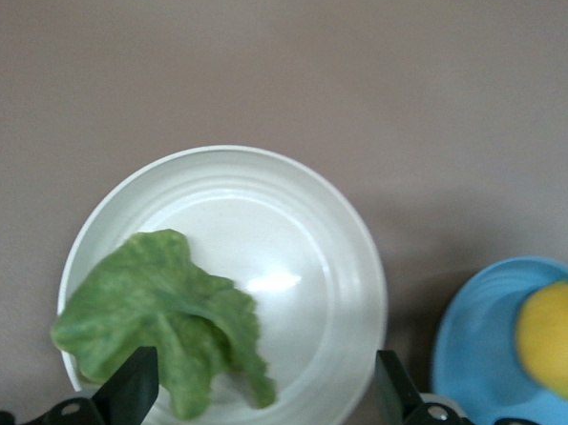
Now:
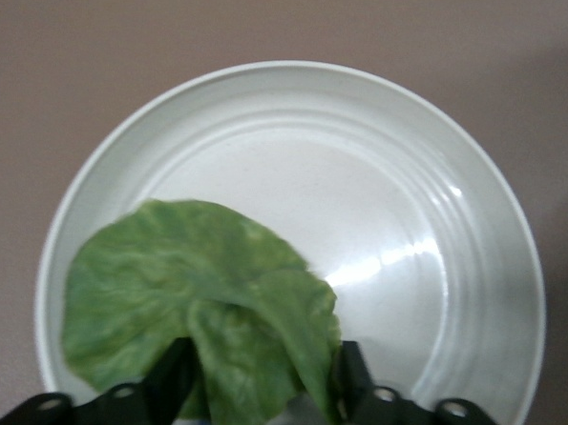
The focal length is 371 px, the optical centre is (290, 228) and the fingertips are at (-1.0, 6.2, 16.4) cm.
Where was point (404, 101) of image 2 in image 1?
[317, 184]
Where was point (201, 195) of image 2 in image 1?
[175, 229]
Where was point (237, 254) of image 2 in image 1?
[197, 279]
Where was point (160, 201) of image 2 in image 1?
[145, 233]
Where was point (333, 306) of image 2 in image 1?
[253, 308]
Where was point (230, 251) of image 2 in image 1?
[193, 277]
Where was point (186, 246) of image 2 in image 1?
[164, 270]
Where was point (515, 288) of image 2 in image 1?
[371, 314]
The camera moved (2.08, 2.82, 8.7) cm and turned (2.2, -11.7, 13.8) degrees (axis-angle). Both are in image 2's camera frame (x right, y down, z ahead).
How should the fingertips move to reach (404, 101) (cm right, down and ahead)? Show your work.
Same point in image 1: (317, 184)
Lens distortion: small
Without the rotation = (317, 184) rotated by (-2.2, 11.7, -13.8) degrees = (384, 182)
Parallax in y = 182 - 101 = 81 px
Pixels from centre = 182 - 228 = -46 px
Depth = (focal length × move down - pixels from centre × move ahead) / parallax = (371 × 2.82 - (-46) × 8.7) / 81 = (1046.22 - (-400.2)) / 81 = 1446.42 / 81 = 17.9 cm
Right of the camera = (x - centre x) × depth / focal length = (404 - 290) × 17.9 / 371 = 5.5 cm
Down from the camera = (y - centre y) × depth / focal length = (101 - 228) × 17.9 / 371 = -6.1 cm
From the fingertips = (right, down, depth) - fingertips = (5.5, -6.1, 17.9) - (-1.0, 6.2, 16.4) = (6.5, -12.3, 1.5) cm
Between the fingers? no
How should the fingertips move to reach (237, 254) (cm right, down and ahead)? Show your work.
Same point in image 1: (197, 279)
Lens distortion: small
Without the rotation = (197, 279) rotated by (-2.2, 11.7, -13.8) degrees = (290, 303)
Parallax in x = 290 - 237 = 53 px
Pixels from centre = 290 - 290 = 0 px
Depth = (focal length × move right - pixels from centre × move ahead) / parallax = (371 × 2.08 - 0 × 8.7) / 53 = (771.68 - 0) / 53 = 771.68 / 53 = 14.6 cm
Right of the camera = (x - centre x) × depth / focal length = (237 - 290) × 14.6 / 371 = -2.1 cm
Down from the camera = (y - centre y) × depth / focal length = (254 - 228) × 14.6 / 371 = 1.0 cm
From the fingertips = (right, down, depth) - fingertips = (-2.1, 1.0, 14.6) - (-1.0, 6.2, 16.4) = (-1.1, -5.2, -1.8) cm
Between the fingers? no
